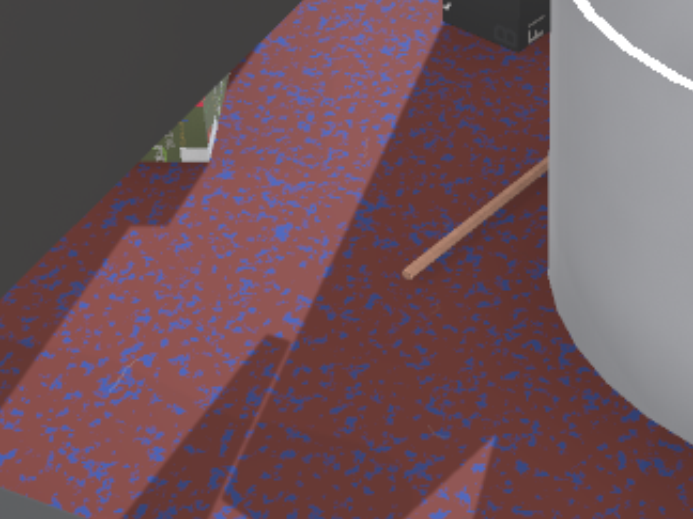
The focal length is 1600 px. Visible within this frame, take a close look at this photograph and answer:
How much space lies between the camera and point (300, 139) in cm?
56.3

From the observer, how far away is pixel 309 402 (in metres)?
0.462

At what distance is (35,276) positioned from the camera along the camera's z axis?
511mm

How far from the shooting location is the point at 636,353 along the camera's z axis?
1.449 ft

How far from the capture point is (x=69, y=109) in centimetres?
37.8

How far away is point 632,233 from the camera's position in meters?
0.419
